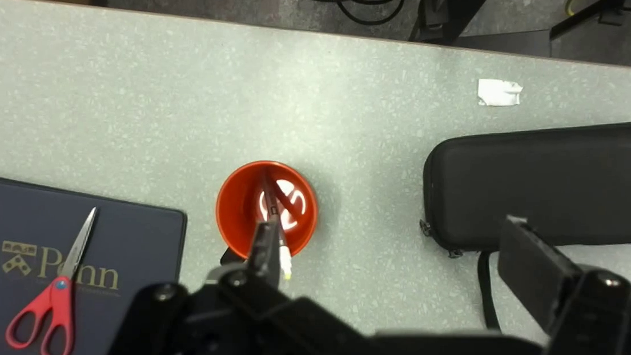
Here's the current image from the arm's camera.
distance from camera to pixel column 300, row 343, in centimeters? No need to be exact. 8 cm.
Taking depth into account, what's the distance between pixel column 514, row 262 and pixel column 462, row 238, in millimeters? 231 mm.
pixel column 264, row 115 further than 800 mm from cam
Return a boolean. False
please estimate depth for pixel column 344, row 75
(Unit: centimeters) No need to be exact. 43 cm.
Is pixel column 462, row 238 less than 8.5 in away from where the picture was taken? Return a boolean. False
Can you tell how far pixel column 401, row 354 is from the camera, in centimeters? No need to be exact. 8 cm.
